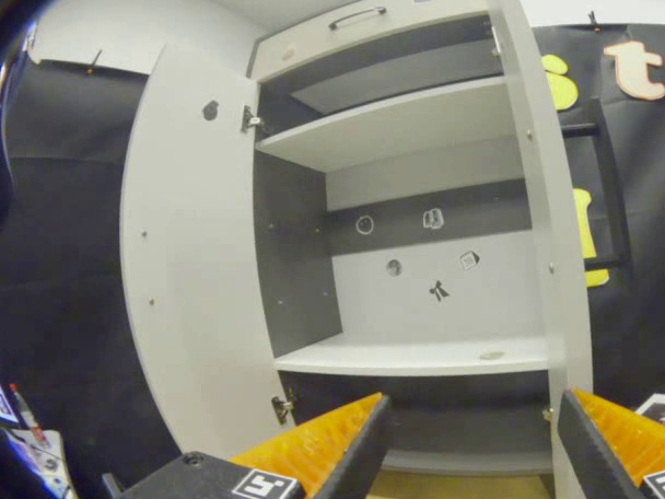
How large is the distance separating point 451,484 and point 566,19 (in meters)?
1.56

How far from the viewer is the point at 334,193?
32.14 inches

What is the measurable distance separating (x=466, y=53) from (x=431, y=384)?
79.7 cm

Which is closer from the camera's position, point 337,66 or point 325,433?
point 325,433

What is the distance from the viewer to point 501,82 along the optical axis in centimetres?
41.4

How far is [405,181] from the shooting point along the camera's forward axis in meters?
0.72

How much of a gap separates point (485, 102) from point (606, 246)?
0.55m

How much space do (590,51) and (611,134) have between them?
0.35 m

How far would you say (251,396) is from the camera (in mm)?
557

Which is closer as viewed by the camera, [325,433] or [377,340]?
[325,433]

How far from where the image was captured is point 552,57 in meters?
0.76

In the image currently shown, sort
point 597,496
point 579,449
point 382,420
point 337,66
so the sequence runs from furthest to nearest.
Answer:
point 337,66
point 382,420
point 579,449
point 597,496

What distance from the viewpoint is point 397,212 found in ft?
2.40

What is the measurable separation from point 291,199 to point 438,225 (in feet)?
1.01

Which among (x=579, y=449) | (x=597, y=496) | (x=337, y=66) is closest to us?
(x=597, y=496)

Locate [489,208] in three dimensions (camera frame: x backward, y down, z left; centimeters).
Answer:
(-62.5, -9.3, -30.0)

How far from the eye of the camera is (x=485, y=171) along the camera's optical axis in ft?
2.06

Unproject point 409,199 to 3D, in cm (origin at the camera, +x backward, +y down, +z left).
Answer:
(-71.6, -11.9, -15.8)

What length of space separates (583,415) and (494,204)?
1.966ft

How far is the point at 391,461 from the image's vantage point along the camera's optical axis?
20.09 inches

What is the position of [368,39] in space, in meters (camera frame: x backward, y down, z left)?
(-0.506, -0.403, -0.022)

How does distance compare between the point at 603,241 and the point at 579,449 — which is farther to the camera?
the point at 603,241

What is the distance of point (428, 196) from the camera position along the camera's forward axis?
0.69 meters
